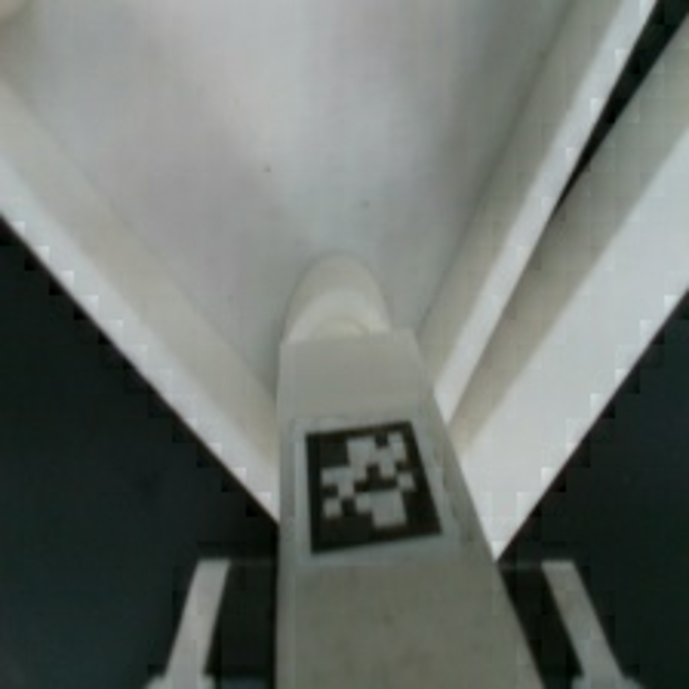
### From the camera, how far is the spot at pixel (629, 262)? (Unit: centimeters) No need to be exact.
12 centimeters

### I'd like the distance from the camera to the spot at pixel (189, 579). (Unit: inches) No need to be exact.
6 inches

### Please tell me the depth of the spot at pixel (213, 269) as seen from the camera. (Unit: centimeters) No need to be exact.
14 centimeters

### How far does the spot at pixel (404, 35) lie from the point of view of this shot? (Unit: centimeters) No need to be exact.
14 centimeters

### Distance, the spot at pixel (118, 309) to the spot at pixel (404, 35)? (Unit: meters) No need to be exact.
0.09 meters

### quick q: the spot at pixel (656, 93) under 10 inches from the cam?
yes

